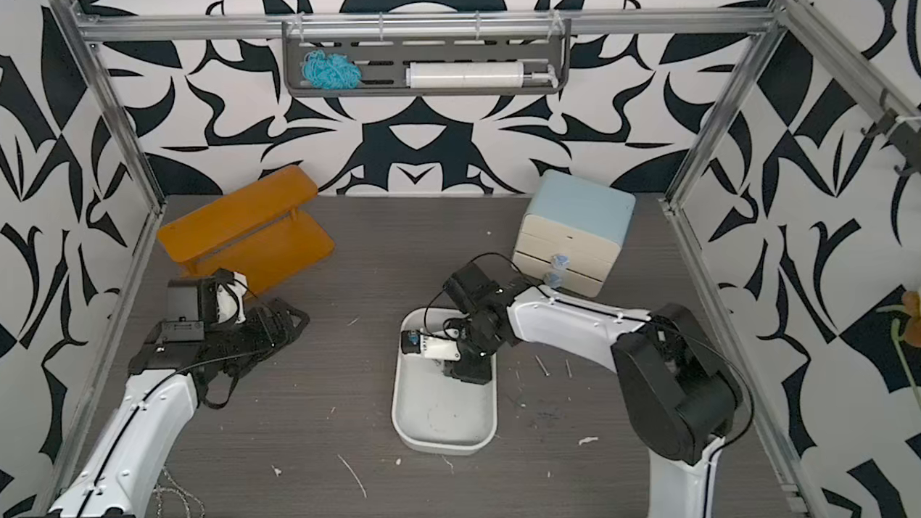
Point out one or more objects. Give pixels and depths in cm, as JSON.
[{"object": "white roll", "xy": [420, 75], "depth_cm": 91.6}, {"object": "teal scrunchie", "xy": [332, 71], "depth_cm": 91.9}, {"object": "blue white drawer box", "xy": [571, 234], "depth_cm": 96.8}]
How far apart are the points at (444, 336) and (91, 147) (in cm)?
73.3
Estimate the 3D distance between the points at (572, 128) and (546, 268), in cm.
31.6
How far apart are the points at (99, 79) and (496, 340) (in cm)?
83.8
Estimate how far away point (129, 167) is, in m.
1.161
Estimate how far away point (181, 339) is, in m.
0.652
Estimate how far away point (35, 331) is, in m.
0.869
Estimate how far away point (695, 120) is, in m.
1.125
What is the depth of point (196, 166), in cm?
119.1
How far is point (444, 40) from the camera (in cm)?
94.7
